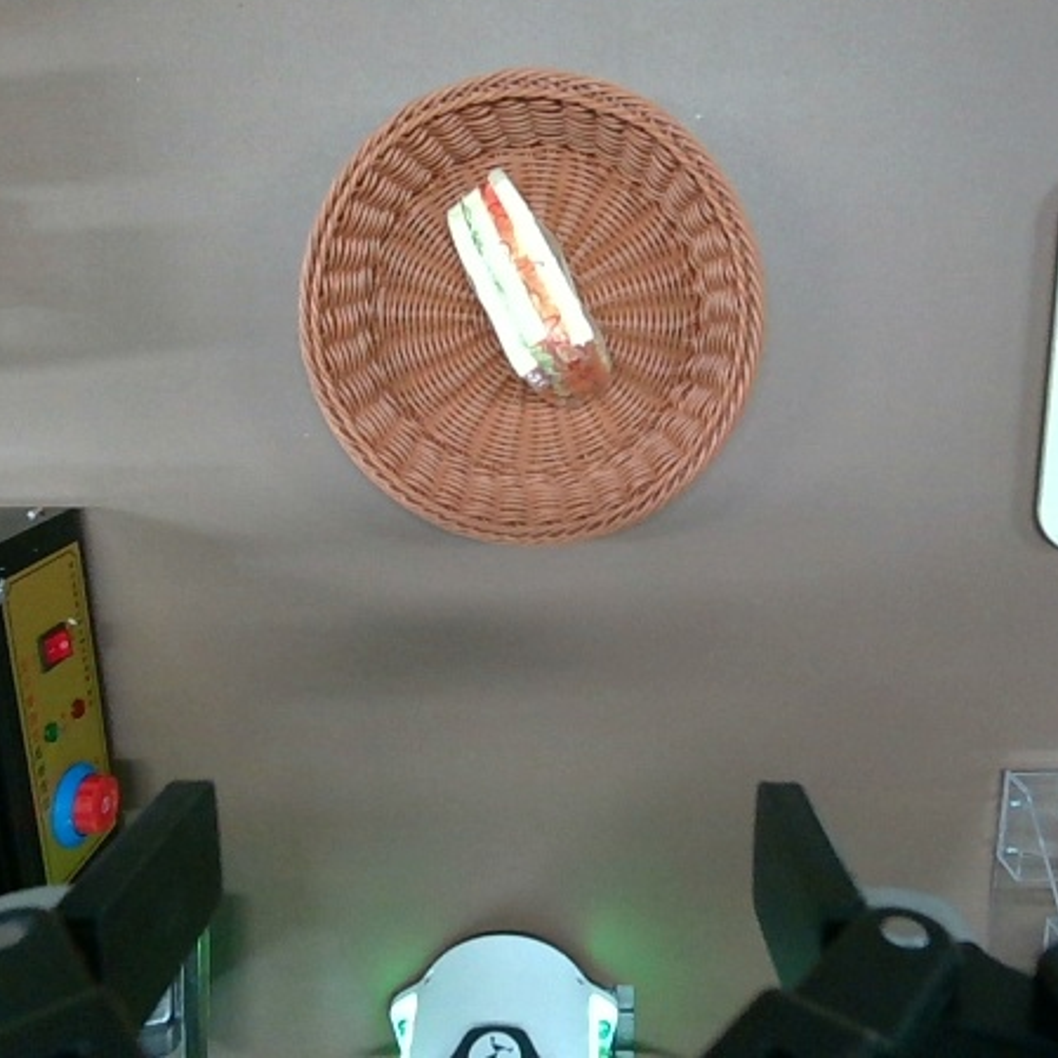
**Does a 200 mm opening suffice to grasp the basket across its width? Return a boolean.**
false

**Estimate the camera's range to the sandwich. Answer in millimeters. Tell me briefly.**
Depth: 526 mm.

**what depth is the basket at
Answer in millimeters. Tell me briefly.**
About 619 mm from the camera.

